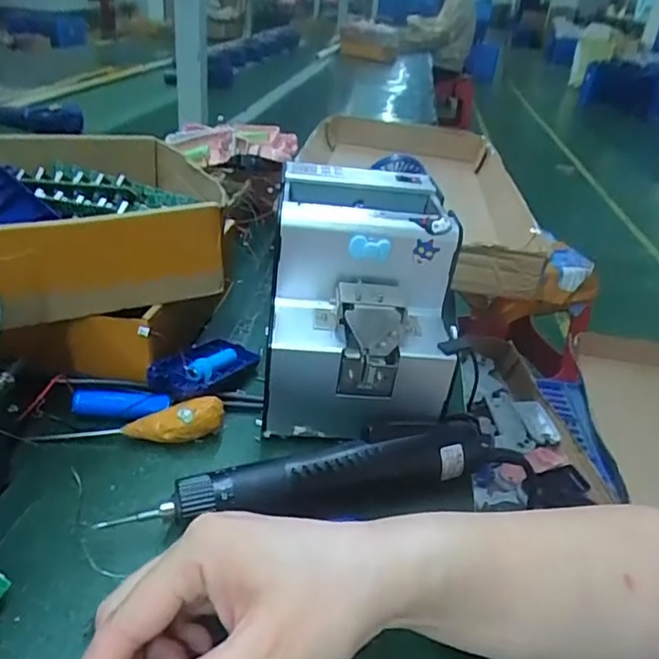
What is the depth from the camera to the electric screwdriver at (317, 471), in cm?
35.0
